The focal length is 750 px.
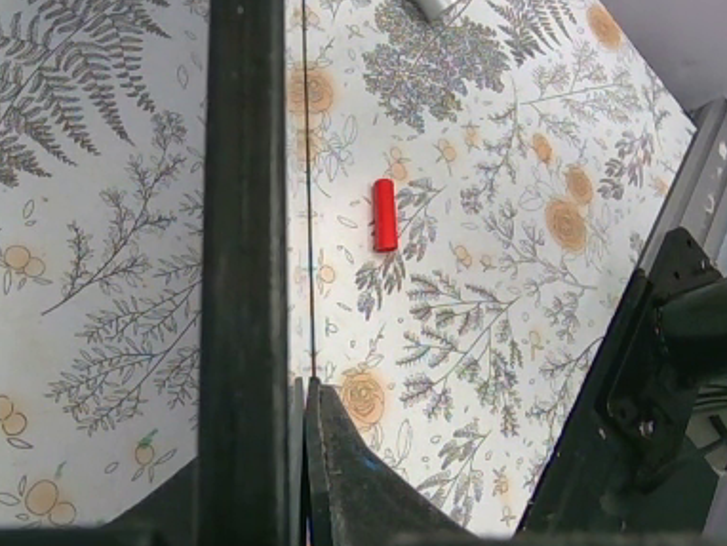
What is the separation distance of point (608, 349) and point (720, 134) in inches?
12.22

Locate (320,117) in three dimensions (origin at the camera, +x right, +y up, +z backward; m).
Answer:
(-0.024, 0.085, -0.411)

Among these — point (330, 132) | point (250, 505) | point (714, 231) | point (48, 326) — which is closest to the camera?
point (250, 505)

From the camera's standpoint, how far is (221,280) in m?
0.07

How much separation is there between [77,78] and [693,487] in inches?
17.66

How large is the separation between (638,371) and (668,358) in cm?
3.4

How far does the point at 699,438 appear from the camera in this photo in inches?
20.66

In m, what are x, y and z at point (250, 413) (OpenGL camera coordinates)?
(-0.010, -0.012, -0.064)

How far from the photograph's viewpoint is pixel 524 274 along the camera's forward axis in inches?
18.52

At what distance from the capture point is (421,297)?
1.350ft

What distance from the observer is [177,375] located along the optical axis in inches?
12.26

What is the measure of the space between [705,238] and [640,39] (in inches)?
8.25

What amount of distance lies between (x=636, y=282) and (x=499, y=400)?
0.18m

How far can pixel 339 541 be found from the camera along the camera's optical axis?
0.07 m

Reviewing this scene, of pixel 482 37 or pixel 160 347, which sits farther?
pixel 482 37

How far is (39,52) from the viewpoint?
0.32 m

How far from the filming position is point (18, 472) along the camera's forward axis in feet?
0.86

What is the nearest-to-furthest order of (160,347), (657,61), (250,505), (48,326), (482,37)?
(250,505)
(48,326)
(160,347)
(482,37)
(657,61)

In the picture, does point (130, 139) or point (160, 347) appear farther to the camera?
point (130, 139)

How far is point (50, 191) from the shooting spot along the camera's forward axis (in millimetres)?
304

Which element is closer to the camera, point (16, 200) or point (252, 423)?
point (252, 423)

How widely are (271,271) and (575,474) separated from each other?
1.345 feet

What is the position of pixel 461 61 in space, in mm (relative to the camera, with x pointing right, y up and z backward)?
(63, 139, -504)
